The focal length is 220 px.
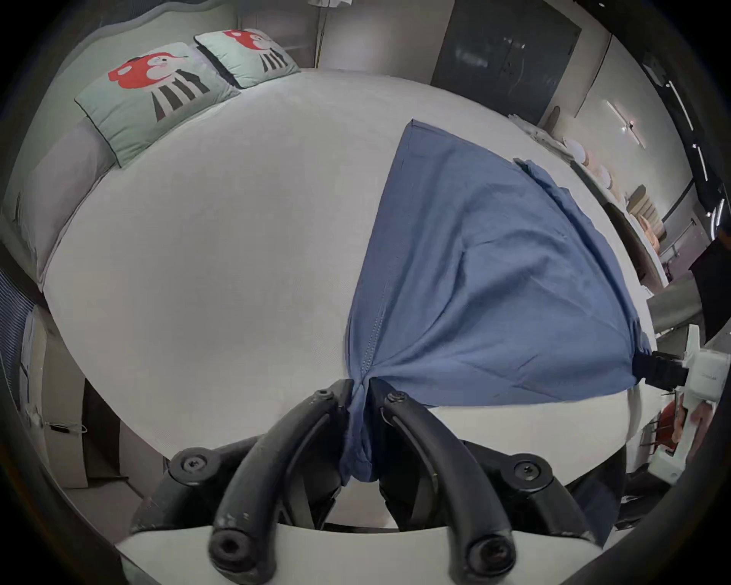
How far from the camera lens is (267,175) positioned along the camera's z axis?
7.81 inches

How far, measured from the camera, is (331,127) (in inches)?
10.68

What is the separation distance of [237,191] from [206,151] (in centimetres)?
15.3

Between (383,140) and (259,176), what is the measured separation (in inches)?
7.20

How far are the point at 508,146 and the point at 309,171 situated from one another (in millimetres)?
544

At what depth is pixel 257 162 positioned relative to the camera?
0.684ft

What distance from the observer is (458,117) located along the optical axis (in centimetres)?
43.9

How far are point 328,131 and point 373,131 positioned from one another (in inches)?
2.74

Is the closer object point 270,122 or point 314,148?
point 314,148

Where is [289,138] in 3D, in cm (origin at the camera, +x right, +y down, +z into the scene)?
(-10.8, -21.6, 24.2)

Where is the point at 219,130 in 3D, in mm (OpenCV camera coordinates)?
(-265, -292, 257)

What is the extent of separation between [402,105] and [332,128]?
28.2cm

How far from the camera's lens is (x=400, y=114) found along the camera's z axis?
0.349m

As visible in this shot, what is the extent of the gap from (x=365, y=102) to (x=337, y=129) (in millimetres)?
215

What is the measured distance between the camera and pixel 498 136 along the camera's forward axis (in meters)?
0.437

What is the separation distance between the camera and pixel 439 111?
435 mm

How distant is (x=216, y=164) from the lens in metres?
0.204

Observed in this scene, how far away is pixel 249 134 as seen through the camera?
246 millimetres

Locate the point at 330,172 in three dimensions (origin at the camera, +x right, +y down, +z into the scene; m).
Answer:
(-0.039, -0.130, 0.211)
